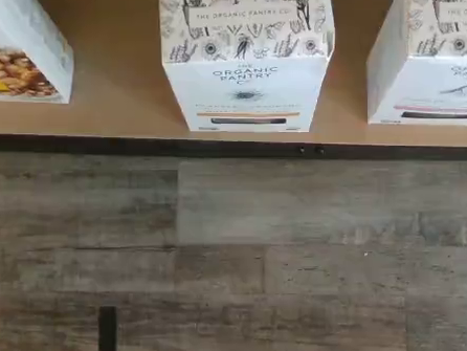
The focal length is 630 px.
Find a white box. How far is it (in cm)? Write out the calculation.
Position in the image: (248, 44)
Edges: (162, 56), (330, 54)
Size in pixels = √((330 - 162)² + (56 - 54)²) = 168 px
Real size ≈ 12.0 cm
Distance from the camera = focal length × real size / size in pixels = 630 × 12.0 / 168 = 45.0 cm
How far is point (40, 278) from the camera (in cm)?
68.5
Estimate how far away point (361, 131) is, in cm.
62.8
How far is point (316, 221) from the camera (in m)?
0.69
